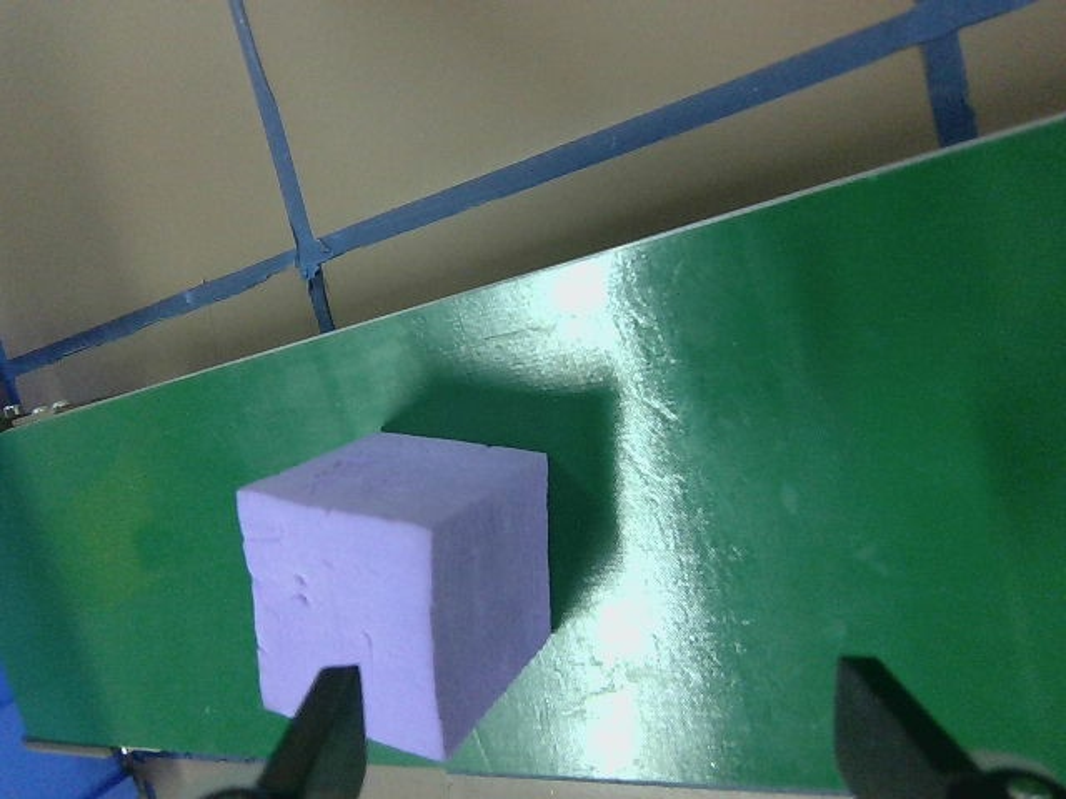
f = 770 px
What's the depth to the purple block at x=400, y=585? 17.7 cm
How wide is the purple block at x=400, y=585, for grasping purposes? 8.0 cm
